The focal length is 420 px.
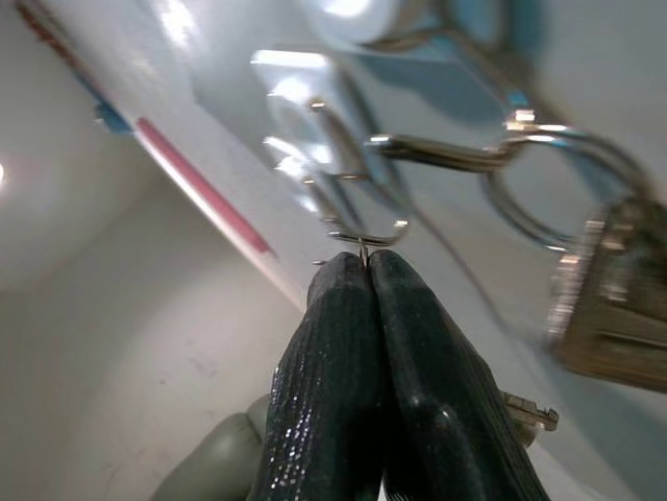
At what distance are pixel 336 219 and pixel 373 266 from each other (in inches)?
3.61

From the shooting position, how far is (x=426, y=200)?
0.372ft

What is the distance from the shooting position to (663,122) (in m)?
0.053

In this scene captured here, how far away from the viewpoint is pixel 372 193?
14.0 centimetres

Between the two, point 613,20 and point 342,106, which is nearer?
point 613,20

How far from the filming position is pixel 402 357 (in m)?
0.063

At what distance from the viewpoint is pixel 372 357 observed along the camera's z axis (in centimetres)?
6.3

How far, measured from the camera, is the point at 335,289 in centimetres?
7.4

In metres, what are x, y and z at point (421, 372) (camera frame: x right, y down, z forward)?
(0.013, 0.018, 0.060)

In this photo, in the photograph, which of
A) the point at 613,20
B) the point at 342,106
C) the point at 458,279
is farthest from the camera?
the point at 458,279

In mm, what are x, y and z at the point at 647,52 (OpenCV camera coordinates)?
(37, -23, 49)

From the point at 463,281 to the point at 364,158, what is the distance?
5.1 centimetres

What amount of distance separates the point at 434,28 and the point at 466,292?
93 mm

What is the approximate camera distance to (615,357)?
0.073m

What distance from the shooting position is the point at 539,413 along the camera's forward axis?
9.5 centimetres

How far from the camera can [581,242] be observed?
6.9cm

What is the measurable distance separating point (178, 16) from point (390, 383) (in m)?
0.167

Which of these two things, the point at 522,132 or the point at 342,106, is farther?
the point at 342,106

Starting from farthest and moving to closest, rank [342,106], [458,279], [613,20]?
[458,279]
[342,106]
[613,20]

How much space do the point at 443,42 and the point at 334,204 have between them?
113 mm

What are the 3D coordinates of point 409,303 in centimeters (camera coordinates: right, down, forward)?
(1.3, 1.0, 7.2)

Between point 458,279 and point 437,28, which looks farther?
point 458,279

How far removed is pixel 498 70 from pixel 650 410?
81 mm
